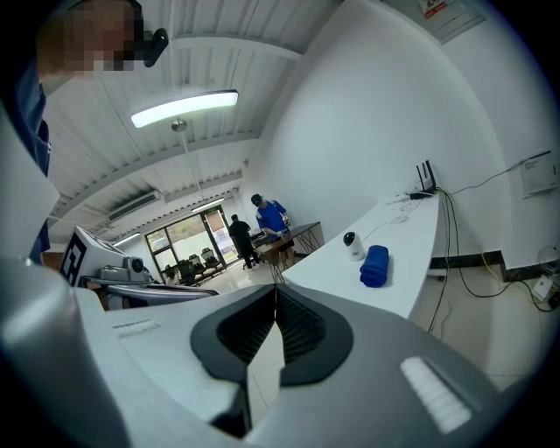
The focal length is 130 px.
Seen from the camera, point (258,140) lies at a depth of 2.5 m.
The estimated distance from point (318,104) to point (260,100) is 1.1 m.
Point (374,169) appears at a camera distance of 1.0 m.
Point (258,140) lies at a distance from point (318,178) of about 1.7 m.
Measured from the camera, point (318,104) is 1.2 m away.
The image puts point (364,150) at a depth of 1.0 m.
Looking through the camera, point (238,191) is about 4.8 m away.
Point (260,100) appears at a camera distance of 1.6 m.
